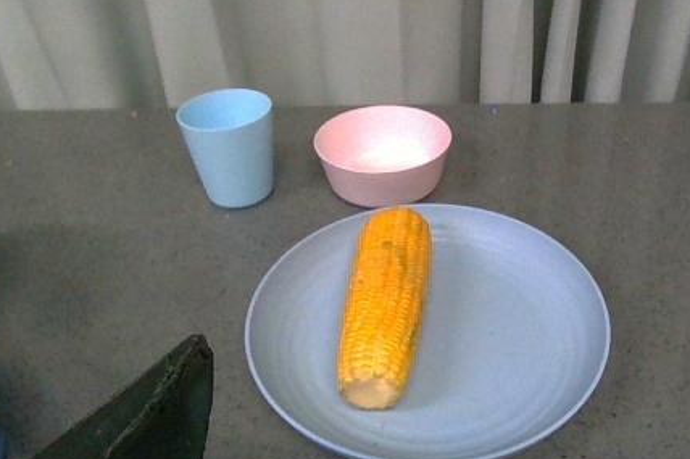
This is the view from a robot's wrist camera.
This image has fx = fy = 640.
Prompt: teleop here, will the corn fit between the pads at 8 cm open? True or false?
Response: true

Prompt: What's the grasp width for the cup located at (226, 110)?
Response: about 6.5 cm

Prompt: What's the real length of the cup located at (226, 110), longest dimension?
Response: about 10.6 cm

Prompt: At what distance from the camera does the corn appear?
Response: about 39.4 cm

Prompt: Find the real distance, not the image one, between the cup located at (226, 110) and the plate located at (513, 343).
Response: about 32.8 cm

